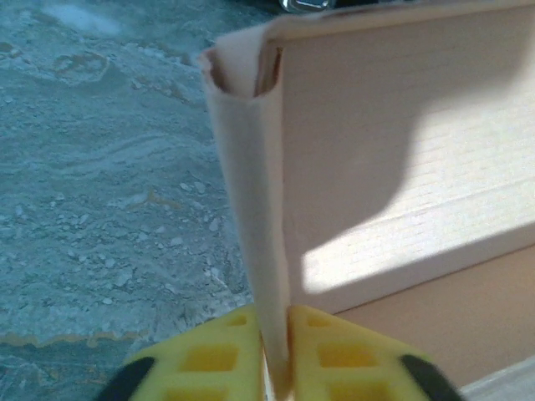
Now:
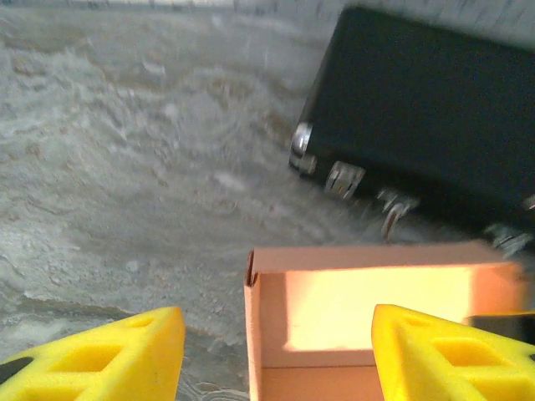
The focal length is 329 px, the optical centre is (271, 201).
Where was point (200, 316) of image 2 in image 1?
[83, 304]
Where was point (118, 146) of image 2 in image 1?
out of view
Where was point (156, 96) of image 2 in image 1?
out of view
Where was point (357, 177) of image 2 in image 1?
out of view
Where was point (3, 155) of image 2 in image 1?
out of view
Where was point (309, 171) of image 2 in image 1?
out of view
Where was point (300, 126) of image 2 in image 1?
out of view
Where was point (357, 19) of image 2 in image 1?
out of view
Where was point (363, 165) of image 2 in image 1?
out of view
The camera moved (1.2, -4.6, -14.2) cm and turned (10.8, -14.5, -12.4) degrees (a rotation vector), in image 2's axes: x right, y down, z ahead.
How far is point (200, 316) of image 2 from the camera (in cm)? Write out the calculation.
Match in image 1: (83, 304)
Lens distortion: small
Without the rotation = (83, 304) rotated by (-10.8, 14.5, 12.4) degrees = (150, 327)
Parallax in x = 150 − 200 = -50 px
Pixels from centre = 150 − 271 = -121 px
Depth = (focal length × move right − pixels from centre × move ahead) ÷ parallax = (329 × 1.2 − (-121) × (-14.2)) ÷ (-50) = (394.8 − 1718.2) ÷ (-50) = -1323.4 ÷ (-50) = 26.5 cm
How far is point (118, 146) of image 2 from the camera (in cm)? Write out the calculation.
Match in image 1: out of view, so can't triangulate
Depth ≈ 33.1 cm
